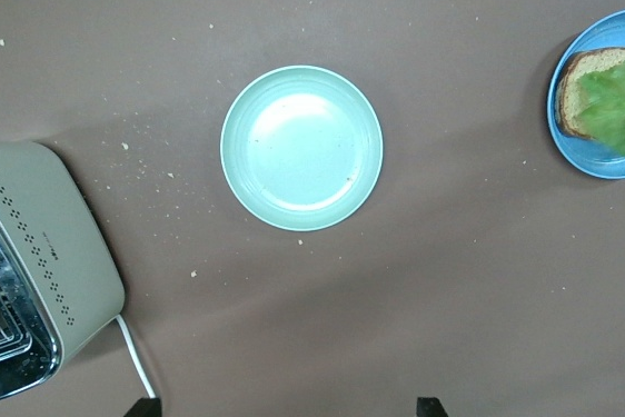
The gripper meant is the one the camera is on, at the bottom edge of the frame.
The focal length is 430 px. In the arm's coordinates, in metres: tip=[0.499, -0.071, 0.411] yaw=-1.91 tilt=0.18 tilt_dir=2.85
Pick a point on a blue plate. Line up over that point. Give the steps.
Blue plate: at (300, 138)
Going straight down, the gripper lands at: (306, 207)
Offset right in the image ≈ -0.004 m
Offset up in the image ≈ 0.087 m
Image right, in the arm's axes = (cos(yaw), sin(yaw)) = (cos(-1.91), sin(-1.91)) = (-0.333, -0.943)
Image up, in the arm's axes = (-sin(yaw), cos(yaw)) = (0.943, -0.333)
Move = offset right * image right + offset up * image up = -0.004 * (-0.333, -0.943) + 0.087 * (0.943, -0.333) = (0.083, -0.025) m
Goal = tip + move = (0.499, -0.071) + (0.083, -0.025) = (0.582, -0.096) m
Distance to move = sqrt(0.083^2 + (-0.025)^2) = 0.087 m
Lined up before the move (within 0.02 m)? 0.087 >= 0.02, so no
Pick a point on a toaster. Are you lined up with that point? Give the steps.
Toaster: at (41, 288)
Going straight down, the gripper lands at: (306, 207)
Offset right in the image ≈ -0.254 m
Offset up in the image ≈ -0.042 m
Image right, in the arm's axes = (cos(yaw), sin(yaw)) = (cos(-1.91), sin(-1.91)) = (-0.333, -0.943)
Image up, in the arm's axes = (-sin(yaw), cos(yaw)) = (0.943, -0.333)
Move = offset right * image right + offset up * image up = -0.254 * (-0.333, -0.943) + (-0.042) * (0.943, -0.333) = (0.045, 0.254) m
Goal = tip + move = (0.499, -0.071) + (0.045, 0.254) = (0.544, 0.183) m
Distance to move = sqrt(0.045^2 + 0.254^2) = 0.258 m
Lined up (within 0.02 m)? 0.258 >= 0.02, so no
